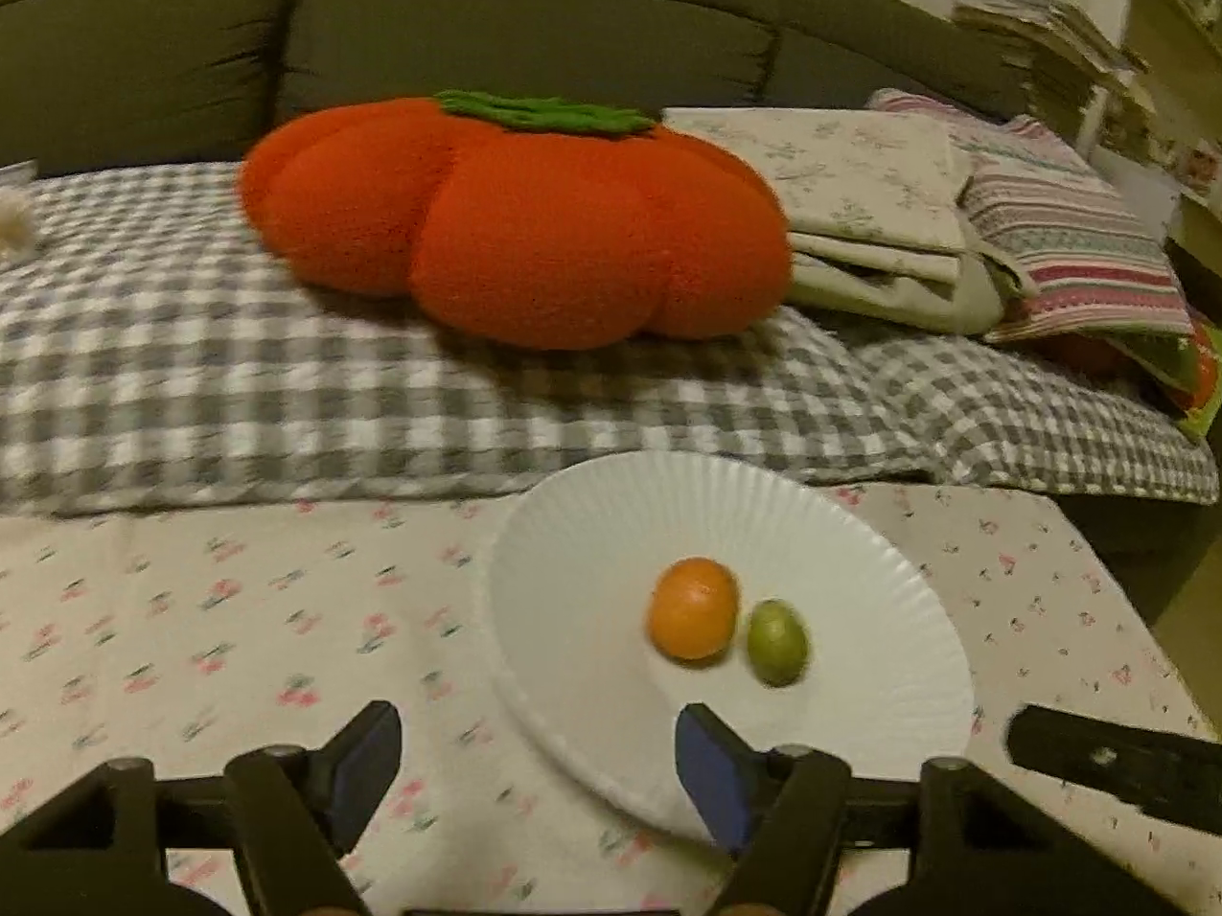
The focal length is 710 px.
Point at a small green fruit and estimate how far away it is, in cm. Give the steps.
Location: (779, 643)
Opposite edges: (778, 600), (778, 687)
Apparent size = 687 - 600 = 87 px
Actual size ≈ 3.7 cm
Distance = focal length * actual size / apparent size = 710 * 3.7 / 87 = 30.2 cm
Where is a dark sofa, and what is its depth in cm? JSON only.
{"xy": [357, 11], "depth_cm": 62.0}
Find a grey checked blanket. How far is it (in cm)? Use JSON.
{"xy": [166, 365], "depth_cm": 31.5}
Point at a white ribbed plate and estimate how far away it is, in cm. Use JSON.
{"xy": [597, 528], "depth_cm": 31.6}
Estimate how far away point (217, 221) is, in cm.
47.1
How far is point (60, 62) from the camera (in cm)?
52.7
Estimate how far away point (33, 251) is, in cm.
39.7
